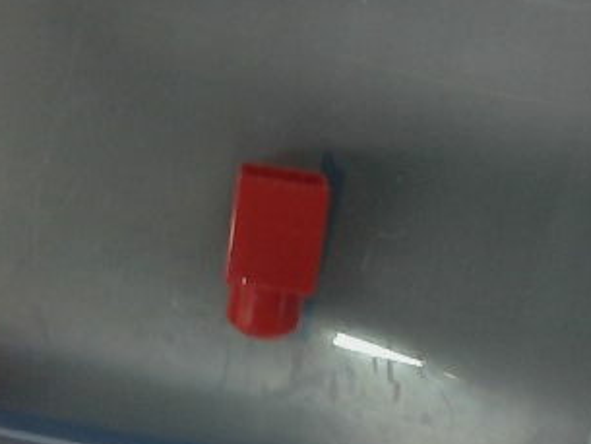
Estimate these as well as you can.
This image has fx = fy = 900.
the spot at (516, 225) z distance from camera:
34 cm
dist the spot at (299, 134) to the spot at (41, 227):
10 cm
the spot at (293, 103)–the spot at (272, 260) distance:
6 cm
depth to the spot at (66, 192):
33 cm
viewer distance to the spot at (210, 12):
31 cm
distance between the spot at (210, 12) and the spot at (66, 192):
8 cm
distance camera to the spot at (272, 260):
29 cm
